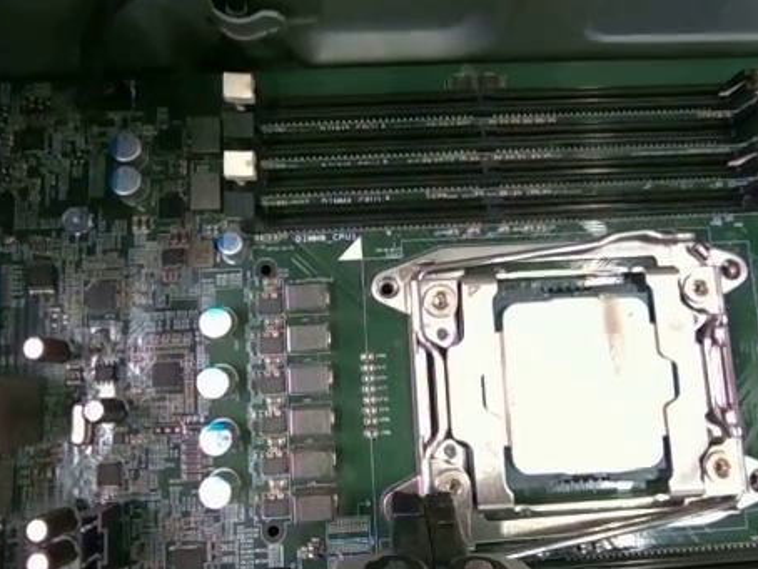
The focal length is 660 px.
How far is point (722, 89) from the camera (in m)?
0.185
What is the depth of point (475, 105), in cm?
18.4
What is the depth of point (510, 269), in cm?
17.5
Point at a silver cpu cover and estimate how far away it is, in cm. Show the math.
Position in the image: (575, 391)
Endpoints: (416, 408), (731, 373)
Size in the image = sqrt((731 - 416)^2 + (408 - 373)^2) = 317 px
True size: about 8.3 cm
Distance from the camera = focal length * true size / size in the image = 660 * 8.3 / 317 = 17.3 cm
